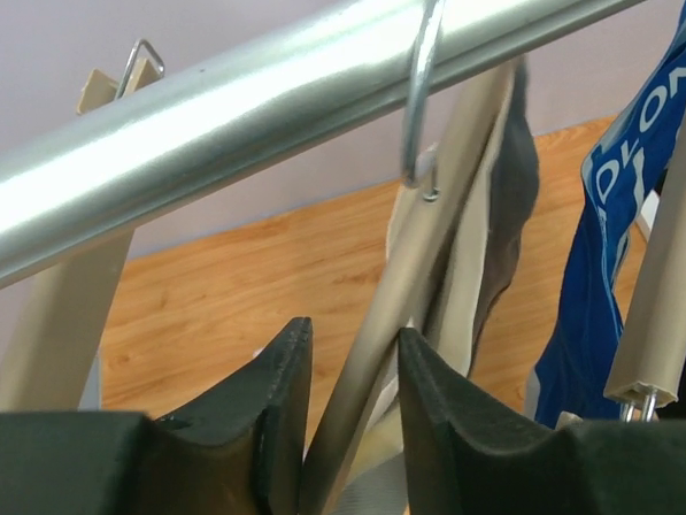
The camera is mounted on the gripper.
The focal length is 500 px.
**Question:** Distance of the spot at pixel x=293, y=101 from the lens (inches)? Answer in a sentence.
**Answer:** The distance from the camera to the spot at pixel x=293, y=101 is 3.2in.

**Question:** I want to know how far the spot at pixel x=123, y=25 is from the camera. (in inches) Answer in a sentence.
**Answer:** From the viewpoint of this photo, the spot at pixel x=123, y=25 is 17.4in away.

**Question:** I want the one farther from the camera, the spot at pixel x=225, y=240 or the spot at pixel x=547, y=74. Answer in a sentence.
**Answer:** Of the two, the spot at pixel x=225, y=240 and the spot at pixel x=547, y=74, the farther is the spot at pixel x=225, y=240.

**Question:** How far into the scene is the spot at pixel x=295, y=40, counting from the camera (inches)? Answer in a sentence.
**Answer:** The distance between the lens and the spot at pixel x=295, y=40 is 3.2in.

